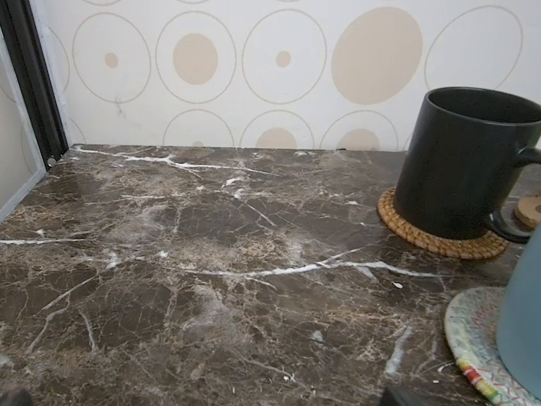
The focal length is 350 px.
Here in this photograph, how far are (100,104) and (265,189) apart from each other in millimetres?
268

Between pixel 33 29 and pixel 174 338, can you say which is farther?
pixel 33 29

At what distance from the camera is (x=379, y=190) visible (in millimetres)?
399

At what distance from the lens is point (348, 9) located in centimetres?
43.1

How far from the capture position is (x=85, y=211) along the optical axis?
12.83 inches

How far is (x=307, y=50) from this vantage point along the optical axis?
44.9cm

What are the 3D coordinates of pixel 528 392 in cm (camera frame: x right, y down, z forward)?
(14.1, 10.0, 22.3)

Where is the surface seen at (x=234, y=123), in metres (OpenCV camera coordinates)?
(-0.054, -0.103, 0.485)

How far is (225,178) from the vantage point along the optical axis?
0.396 meters

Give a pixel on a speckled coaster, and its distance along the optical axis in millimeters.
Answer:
(479,356), 237 millimeters

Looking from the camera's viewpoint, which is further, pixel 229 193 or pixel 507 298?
pixel 229 193

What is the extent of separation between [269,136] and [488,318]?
0.321 meters

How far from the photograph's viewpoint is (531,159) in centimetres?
28.4

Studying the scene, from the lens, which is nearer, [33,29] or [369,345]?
[369,345]

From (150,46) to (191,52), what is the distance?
2.06 inches

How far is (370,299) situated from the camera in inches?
10.75

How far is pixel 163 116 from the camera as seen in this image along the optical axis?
47.1 centimetres

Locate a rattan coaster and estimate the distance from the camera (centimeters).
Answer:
[440, 247], 32.2 centimeters

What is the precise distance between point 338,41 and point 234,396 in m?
0.393
